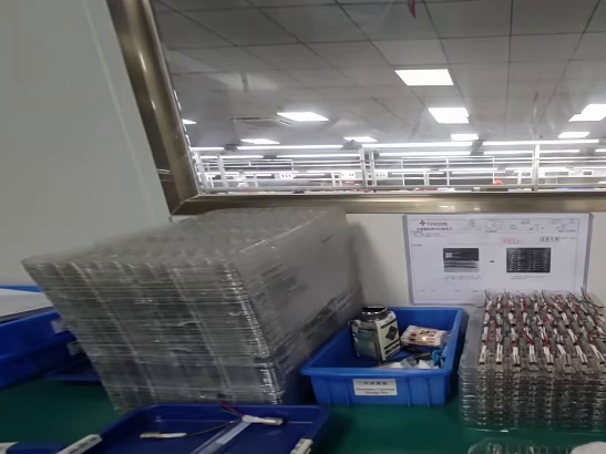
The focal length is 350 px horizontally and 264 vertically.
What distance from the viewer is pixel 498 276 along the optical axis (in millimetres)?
525

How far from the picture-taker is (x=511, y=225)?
504 millimetres

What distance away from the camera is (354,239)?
61.7cm

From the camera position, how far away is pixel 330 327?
53.4cm

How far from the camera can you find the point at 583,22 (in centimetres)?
234.1

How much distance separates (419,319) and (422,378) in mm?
237

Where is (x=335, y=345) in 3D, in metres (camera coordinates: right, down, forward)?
(0.038, 0.232, 0.536)

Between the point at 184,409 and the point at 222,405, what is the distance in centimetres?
5.1

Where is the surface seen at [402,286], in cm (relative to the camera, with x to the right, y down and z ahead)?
(15.8, 13.8, 61.7)

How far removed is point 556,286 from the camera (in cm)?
47.6

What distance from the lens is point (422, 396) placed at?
0.379 m

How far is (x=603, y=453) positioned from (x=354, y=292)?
47.2 cm

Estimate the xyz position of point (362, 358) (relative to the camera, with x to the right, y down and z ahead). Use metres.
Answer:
(0.077, 0.272, 0.548)

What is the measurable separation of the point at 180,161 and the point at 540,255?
65.0 cm

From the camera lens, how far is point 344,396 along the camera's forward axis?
1.395 feet

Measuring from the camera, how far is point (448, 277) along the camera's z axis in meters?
0.571
